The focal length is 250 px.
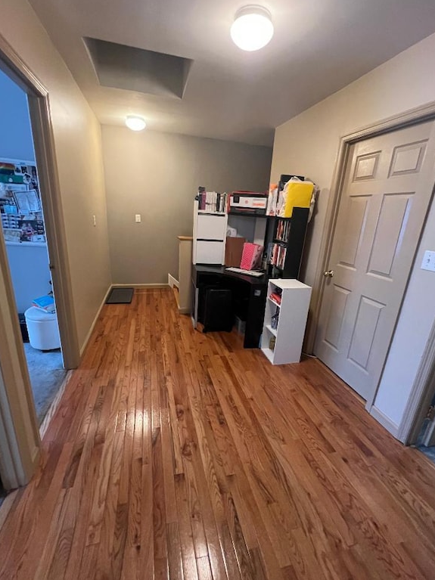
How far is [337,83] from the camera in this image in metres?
2.02

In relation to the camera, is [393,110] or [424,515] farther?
[393,110]

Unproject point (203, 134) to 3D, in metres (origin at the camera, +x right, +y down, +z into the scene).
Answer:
(-0.21, -2.28, 3.71)

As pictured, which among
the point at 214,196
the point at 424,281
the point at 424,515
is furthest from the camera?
the point at 214,196

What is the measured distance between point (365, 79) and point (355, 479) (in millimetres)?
2662

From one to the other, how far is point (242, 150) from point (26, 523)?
14.8 feet

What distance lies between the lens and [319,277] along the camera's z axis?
242 cm

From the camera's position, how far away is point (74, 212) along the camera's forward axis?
2.23 metres

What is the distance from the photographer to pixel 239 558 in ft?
3.41

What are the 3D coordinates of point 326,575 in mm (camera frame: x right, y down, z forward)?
(436, 1144, 1013)

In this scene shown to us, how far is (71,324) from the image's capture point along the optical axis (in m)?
2.06

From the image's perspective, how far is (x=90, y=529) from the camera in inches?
43.1

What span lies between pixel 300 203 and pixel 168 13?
5.22ft

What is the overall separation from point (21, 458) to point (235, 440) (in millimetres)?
1132

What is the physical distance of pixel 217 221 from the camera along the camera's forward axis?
297cm

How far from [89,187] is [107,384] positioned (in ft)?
7.04

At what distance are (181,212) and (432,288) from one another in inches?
137

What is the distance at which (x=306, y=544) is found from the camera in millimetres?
1102

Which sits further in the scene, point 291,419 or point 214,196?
point 214,196

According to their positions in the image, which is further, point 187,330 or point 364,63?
point 187,330

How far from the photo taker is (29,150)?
2298 millimetres

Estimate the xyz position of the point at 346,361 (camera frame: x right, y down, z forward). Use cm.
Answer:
(112, 63, 220)

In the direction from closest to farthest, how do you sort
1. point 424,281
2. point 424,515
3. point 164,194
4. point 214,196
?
point 424,515
point 424,281
point 214,196
point 164,194
